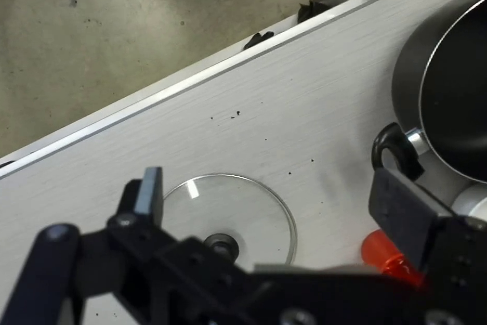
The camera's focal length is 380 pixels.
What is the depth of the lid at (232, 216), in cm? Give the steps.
Physical span: about 22.7 cm
Edge pixels: (173, 189), (294, 245)
Span in pixels = sqrt((294 - 173)^2 + (245 - 189)^2) = 133 px
Depth = focal length * physical span / span in pixels = 380 * 22.7 / 133 = 64.9 cm
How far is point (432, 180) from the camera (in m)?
0.60
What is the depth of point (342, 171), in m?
0.60
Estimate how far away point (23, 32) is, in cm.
151.9
